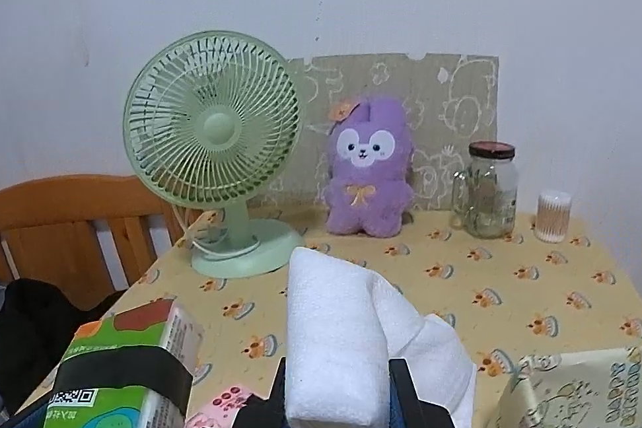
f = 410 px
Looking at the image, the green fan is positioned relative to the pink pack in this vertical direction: up.
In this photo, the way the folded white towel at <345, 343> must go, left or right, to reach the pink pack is left.
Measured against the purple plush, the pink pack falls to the left in the image.
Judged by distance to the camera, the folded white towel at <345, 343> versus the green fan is closer.
